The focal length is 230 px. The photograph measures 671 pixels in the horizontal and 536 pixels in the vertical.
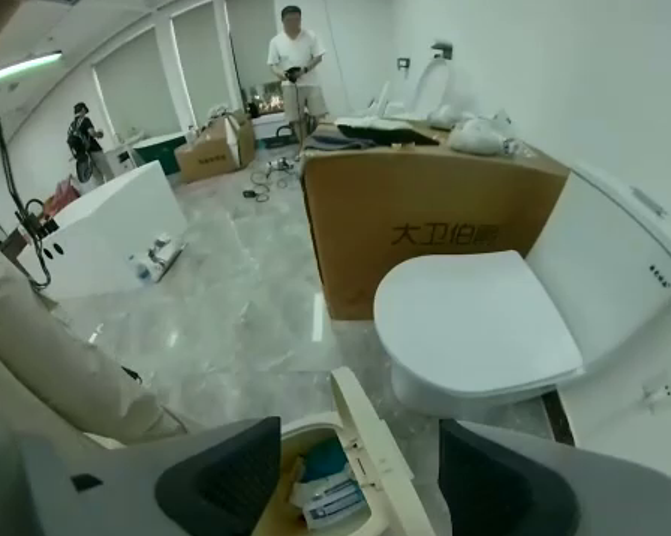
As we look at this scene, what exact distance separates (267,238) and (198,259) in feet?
1.488

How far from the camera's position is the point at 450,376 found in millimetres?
321

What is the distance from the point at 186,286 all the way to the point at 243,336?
0.551 meters

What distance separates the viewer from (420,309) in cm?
43.4

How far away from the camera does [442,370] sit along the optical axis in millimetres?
331

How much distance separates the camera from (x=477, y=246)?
63.6cm

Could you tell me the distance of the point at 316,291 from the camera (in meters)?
1.050

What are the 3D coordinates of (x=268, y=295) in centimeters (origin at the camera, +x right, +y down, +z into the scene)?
(-31.8, 12.6, 105.7)

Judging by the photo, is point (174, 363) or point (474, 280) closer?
point (474, 280)

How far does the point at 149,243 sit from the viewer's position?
1252mm

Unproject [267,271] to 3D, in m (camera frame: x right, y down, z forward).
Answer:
(-0.358, 0.014, 1.184)

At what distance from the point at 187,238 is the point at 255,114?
114.19 inches

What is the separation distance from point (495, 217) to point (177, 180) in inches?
138.90

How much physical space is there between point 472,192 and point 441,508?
35.60 inches

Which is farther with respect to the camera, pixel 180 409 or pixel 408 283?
pixel 180 409

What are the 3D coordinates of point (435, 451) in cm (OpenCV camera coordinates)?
(30.6, 56.1, 51.6)

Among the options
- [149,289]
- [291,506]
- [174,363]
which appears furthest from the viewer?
[149,289]

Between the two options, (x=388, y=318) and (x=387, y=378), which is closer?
(x=388, y=318)

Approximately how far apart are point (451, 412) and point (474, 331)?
0.401 m

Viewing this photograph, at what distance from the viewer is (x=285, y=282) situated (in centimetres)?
111.3

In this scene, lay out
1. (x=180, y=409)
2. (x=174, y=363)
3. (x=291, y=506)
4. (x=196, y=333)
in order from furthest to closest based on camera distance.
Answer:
(x=196, y=333), (x=174, y=363), (x=180, y=409), (x=291, y=506)

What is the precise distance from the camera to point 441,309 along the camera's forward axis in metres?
0.427

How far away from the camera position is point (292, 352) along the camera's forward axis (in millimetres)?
827
